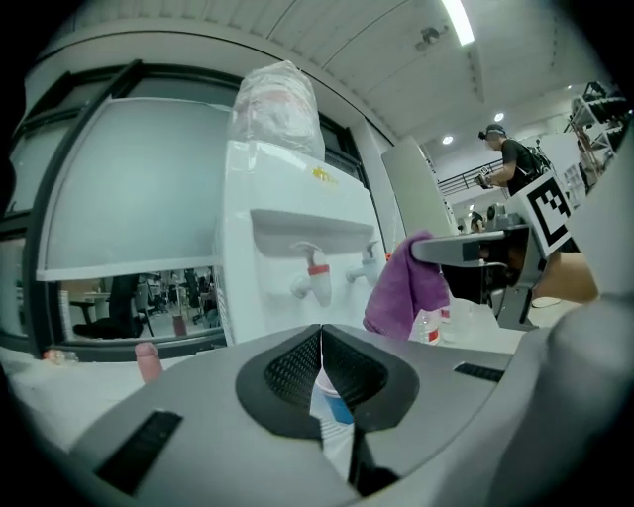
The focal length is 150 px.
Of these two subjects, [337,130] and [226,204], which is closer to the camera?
[226,204]

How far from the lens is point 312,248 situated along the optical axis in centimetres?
15.8

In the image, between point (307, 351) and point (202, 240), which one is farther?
point (202, 240)

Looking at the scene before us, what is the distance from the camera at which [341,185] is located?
0.237 metres

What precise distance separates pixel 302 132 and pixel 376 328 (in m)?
0.377

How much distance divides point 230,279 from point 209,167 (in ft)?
3.078

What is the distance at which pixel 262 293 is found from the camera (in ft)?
0.513

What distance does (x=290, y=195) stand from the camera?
168 millimetres

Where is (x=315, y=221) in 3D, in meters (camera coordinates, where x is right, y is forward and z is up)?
(-0.003, 0.199, 0.043)

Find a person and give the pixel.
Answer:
(510, 163)

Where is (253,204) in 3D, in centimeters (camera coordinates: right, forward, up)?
(-6.5, 13.9, 4.9)

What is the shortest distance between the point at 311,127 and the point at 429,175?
4.556 feet

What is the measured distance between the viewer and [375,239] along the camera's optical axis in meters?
0.293

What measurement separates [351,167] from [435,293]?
6.018ft

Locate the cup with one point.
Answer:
(332, 406)

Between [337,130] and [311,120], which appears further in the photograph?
[337,130]

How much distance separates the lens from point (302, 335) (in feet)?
0.286

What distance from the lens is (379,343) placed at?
0.245 ft

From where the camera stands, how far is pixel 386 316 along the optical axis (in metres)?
0.168
